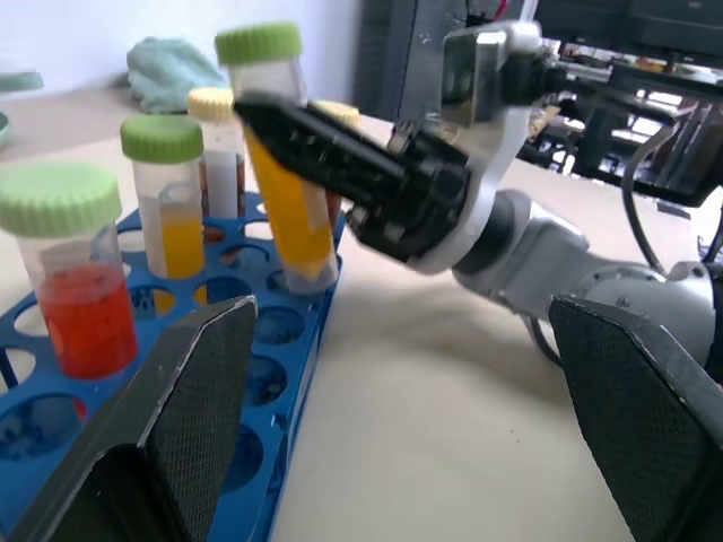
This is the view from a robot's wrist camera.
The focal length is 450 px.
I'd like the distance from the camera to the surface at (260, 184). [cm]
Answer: About 19.8 cm.
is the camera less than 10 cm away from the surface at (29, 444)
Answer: No.
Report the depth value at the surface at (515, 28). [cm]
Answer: About 18.7 cm.
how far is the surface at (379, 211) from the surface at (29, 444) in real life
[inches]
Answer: About 6.4 in.
